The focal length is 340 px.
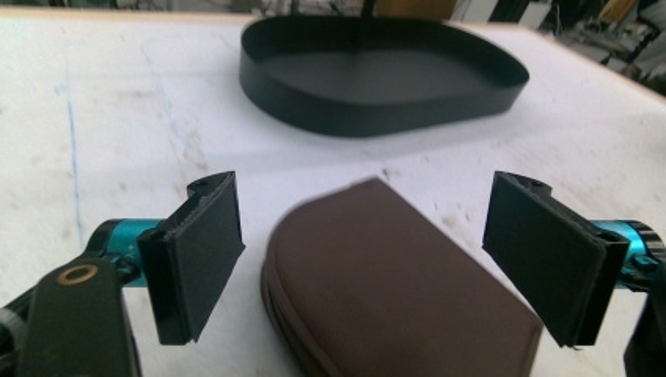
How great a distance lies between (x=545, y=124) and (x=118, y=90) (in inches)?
14.69

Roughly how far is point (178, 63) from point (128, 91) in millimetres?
56

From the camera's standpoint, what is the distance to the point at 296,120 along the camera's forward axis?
0.238 m

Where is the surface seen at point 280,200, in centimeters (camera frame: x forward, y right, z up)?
(19.2, -3.0, -0.6)

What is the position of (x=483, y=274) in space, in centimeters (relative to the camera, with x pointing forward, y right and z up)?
(14.5, 6.4, -3.6)

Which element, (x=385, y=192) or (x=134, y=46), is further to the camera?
(x=134, y=46)

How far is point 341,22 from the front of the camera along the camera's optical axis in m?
0.344

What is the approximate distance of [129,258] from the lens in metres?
0.073

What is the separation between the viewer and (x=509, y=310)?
135 mm

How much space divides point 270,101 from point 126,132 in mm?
92

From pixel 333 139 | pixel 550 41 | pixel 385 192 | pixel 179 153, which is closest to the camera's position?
pixel 385 192

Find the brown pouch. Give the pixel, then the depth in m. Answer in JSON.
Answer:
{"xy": [401, 291], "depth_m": 0.131}

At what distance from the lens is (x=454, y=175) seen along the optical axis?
0.244m

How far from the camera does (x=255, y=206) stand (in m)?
0.185

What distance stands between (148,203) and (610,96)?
1.779 feet

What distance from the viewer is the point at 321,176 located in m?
0.212

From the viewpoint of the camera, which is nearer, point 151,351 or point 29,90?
point 151,351

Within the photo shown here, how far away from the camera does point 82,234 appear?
152mm
